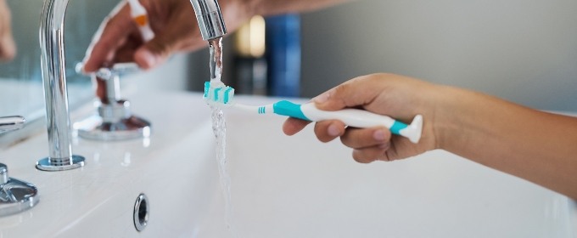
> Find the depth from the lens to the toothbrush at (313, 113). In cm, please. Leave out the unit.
54.3
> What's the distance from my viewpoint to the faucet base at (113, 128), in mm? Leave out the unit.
667
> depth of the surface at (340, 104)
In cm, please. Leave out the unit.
55.6
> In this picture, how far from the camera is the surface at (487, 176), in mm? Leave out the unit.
666
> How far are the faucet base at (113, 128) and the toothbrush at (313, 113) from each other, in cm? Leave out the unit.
20.4
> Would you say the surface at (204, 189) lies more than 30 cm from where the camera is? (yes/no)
Yes
